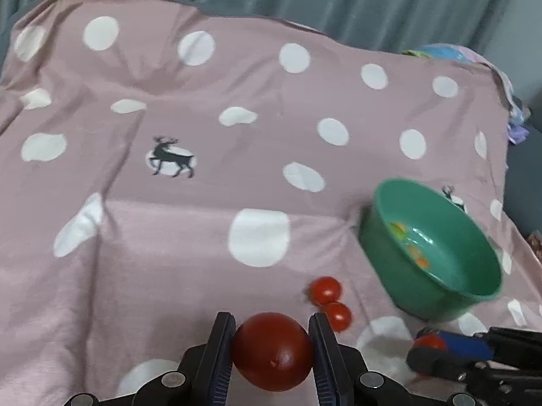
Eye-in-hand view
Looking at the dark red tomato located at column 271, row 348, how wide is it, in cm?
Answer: Around 2.9 centimetres across.
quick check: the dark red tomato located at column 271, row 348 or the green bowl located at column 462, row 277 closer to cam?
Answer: Closer: the dark red tomato
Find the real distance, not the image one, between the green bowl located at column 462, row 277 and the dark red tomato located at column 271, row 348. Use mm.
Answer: Roughly 407 millimetres in a straight line.
